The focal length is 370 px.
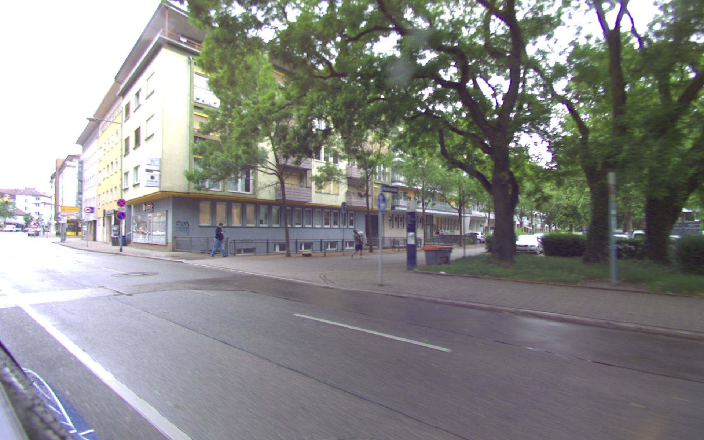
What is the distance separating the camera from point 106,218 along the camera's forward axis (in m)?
42.7

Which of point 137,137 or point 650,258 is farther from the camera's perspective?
point 137,137

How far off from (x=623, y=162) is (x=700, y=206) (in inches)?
270

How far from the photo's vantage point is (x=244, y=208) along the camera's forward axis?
2880cm

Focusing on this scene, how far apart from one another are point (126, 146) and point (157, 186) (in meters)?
11.9

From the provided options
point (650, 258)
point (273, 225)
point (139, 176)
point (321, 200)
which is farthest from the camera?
point (321, 200)

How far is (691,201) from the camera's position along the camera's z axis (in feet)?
45.0

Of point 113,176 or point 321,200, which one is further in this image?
point 113,176

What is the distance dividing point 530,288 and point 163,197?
907 inches

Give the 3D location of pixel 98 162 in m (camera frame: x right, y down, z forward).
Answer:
(-32.60, -7.15, 47.98)

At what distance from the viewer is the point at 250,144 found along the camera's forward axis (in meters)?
14.7

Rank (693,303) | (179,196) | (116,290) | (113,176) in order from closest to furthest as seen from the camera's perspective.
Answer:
(693,303) < (116,290) < (179,196) < (113,176)

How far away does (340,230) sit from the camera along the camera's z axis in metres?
37.6

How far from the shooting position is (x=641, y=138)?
10.0 meters

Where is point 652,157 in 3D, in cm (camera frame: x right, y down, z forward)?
(819, -158, 978)

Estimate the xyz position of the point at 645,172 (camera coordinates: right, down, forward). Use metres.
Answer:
(8.13, -1.22, 9.94)

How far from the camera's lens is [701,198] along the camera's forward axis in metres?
15.7

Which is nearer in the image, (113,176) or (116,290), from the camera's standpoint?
(116,290)

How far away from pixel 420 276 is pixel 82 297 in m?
9.07

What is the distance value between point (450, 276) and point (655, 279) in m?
5.11

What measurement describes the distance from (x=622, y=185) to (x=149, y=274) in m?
16.1

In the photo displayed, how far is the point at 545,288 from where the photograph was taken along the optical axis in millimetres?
9256

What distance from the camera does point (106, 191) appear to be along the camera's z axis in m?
43.0
